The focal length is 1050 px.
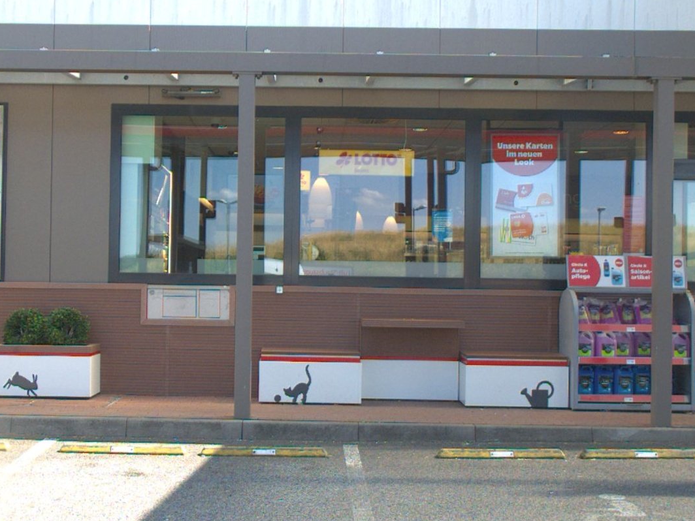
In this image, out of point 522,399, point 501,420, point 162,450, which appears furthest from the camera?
point 522,399

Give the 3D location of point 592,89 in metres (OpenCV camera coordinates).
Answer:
(2.50, -1.67, 10.98)

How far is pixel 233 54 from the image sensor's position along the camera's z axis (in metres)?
10.8

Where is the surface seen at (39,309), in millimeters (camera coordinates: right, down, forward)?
(-3147, 480, 10622)

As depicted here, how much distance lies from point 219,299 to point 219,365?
2.13 feet

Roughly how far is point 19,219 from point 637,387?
6.39 meters

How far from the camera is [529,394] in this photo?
10360mm

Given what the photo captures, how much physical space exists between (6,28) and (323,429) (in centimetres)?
524

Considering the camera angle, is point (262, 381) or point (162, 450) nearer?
point (162, 450)

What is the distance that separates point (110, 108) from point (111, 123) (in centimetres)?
15

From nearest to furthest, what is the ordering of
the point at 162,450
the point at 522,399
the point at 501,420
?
the point at 162,450 < the point at 501,420 < the point at 522,399

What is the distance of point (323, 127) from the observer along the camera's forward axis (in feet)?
42.9

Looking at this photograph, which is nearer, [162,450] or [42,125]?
[162,450]

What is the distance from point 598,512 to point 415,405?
3747 mm

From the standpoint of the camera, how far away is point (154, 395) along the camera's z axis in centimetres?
1063

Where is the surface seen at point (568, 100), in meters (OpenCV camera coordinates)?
(2.25, -1.56, 10.94)

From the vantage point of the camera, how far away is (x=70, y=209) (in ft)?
35.2

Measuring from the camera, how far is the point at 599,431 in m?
9.16

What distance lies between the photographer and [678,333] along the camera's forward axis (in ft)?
34.0

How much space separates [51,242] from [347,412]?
3.51m

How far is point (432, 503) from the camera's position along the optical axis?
22.3ft

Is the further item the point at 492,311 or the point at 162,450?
the point at 492,311

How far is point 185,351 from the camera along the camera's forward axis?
10.7 metres
